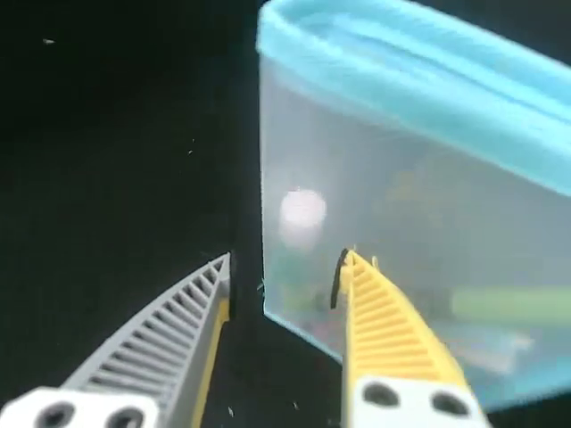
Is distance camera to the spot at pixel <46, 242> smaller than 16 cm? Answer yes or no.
No
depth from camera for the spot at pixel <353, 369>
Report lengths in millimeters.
81 mm
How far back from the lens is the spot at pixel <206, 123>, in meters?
0.362 m
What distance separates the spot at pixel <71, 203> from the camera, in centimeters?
31.9 cm
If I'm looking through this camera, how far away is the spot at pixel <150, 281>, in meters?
0.292 m
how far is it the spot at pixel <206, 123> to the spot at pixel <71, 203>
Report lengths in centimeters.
12.9 cm
